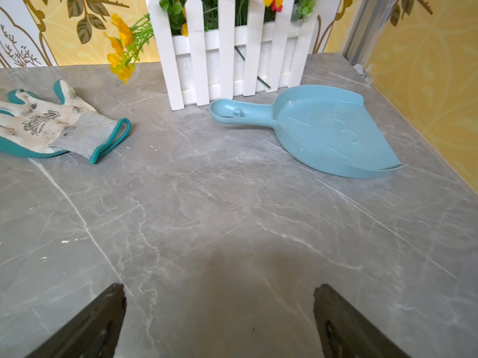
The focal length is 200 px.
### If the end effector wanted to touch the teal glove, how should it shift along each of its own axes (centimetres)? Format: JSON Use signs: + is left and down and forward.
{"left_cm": 22.2, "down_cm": -3.0, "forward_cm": 19.1}

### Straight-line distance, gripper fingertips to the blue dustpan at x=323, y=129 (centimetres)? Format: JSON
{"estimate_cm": 23.4}

